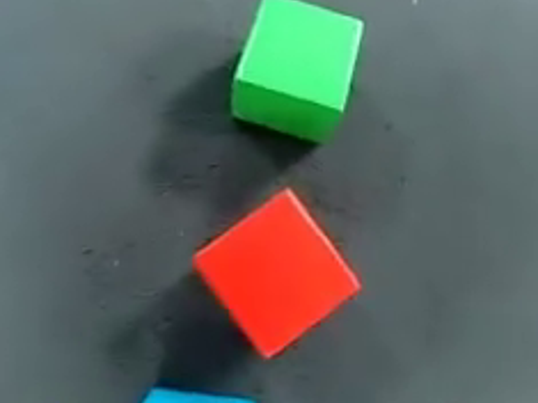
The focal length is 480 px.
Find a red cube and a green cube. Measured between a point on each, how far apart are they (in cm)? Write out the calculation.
Red cube: pixel (278, 271), depth ≈ 11.3 cm
Green cube: pixel (298, 62), depth ≈ 12.0 cm
Offset in the image plane ≈ 5.5 cm
Depth offset = 12.0 − 11.3 = 0.7 cm
Distance = √(offset in the image plane² + depth offset²) = √(5.5² + 0.7²) = 5.5 cm
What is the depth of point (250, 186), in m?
0.144
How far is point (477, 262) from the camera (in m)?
0.146
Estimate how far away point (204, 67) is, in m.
0.148
